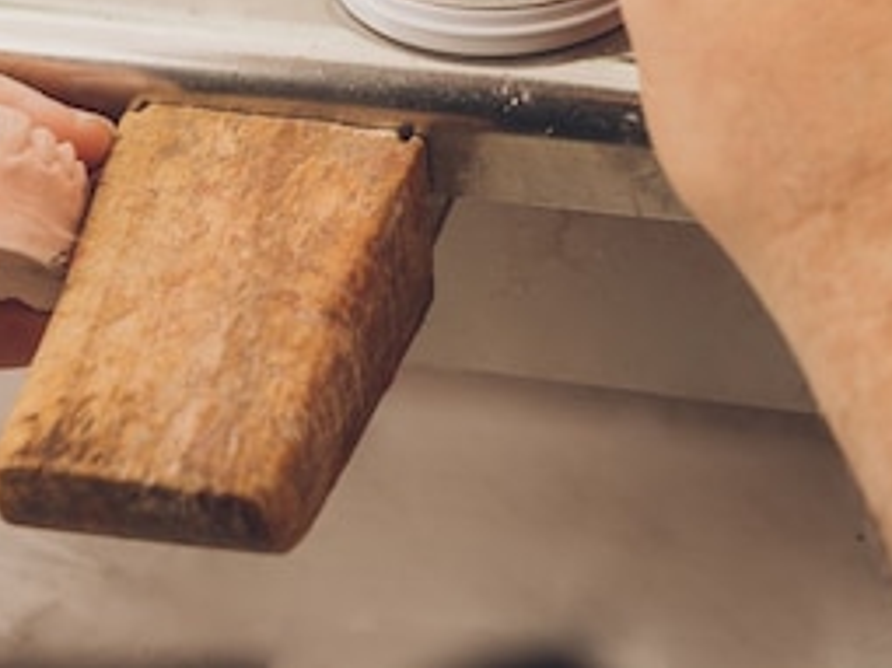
What gripper opening do I need for the wooden work block? A rough figure will do. About 3 inches.
